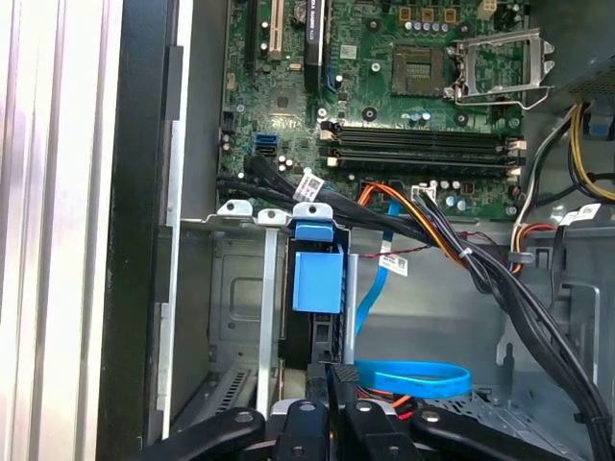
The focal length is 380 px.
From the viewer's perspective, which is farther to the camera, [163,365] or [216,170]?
[216,170]

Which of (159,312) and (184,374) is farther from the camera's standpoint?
(184,374)

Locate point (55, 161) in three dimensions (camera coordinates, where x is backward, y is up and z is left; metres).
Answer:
(-0.329, 0.065, 0.219)

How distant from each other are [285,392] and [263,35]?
10.69 inches

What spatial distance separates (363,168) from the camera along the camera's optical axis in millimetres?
304

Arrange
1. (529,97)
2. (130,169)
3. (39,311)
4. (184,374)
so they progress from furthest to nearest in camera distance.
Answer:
(39,311)
(529,97)
(184,374)
(130,169)

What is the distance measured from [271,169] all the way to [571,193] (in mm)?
254

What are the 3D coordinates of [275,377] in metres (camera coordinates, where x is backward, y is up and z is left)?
(-0.171, -0.064, 0.014)

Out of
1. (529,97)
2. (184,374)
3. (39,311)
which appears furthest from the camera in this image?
(39,311)

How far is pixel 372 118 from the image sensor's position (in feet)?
1.014

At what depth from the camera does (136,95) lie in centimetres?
15.2

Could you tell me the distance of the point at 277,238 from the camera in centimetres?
17.2

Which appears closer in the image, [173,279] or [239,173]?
[173,279]

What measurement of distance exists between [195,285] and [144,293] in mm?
118

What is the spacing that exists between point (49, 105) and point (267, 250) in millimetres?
289

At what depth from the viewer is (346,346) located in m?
0.176

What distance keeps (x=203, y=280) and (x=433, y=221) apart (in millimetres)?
174

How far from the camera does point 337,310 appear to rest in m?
0.167

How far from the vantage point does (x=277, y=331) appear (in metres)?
0.172

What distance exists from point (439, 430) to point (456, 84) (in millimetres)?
284

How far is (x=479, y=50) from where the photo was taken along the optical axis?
0.310 m

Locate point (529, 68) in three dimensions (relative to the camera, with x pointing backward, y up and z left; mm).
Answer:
(-288, 129, -172)

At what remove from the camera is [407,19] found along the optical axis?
306 millimetres
